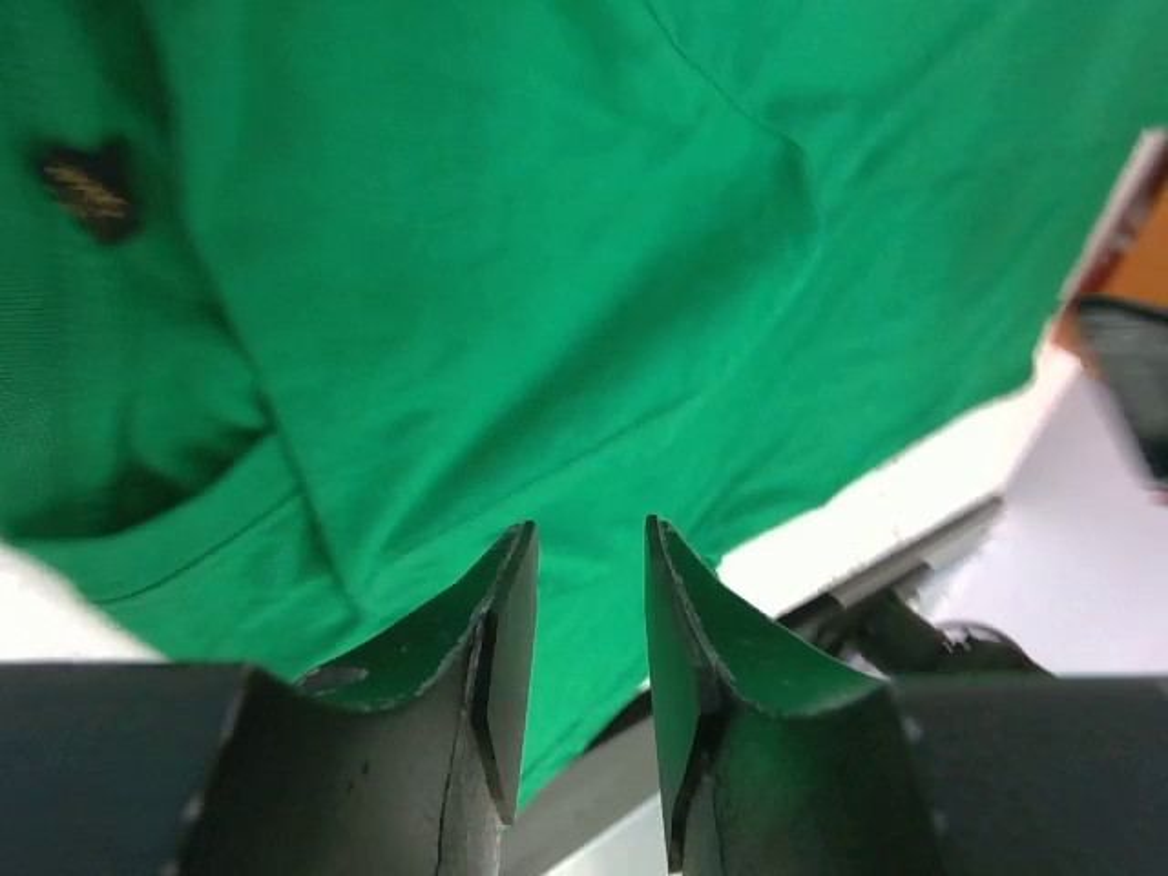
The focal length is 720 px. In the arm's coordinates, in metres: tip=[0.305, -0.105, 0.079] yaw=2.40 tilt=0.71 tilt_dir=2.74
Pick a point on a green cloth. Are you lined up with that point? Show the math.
Green cloth: pixel (581, 265)
Where the gripper would land, going straight down: (433, 394)
Gap right in the image ≈ 0.051 m
Gap up in the image ≈ 0.021 m
Image right, in the arm's axes = (cos(yaw), sin(yaw)) = (cos(2.40), sin(2.40)) = (-0.737, 0.675)
Image up, in the arm's axes = (-sin(yaw), cos(yaw)) = (-0.675, -0.737)
Move = gap right × image right + gap up × image up = 0.051 × (-0.737, 0.675) + 0.021 × (-0.675, -0.737) = (-0.052, 0.019) m
Target = tip + move = (0.305, -0.105) + (-0.052, 0.019) = (0.253, -0.086) m
Distance to move = √((-0.052)² + 0.019²) = 0.055 m
Lined up (within 0.02 m)? 0.055 ≥ 0.02, so no
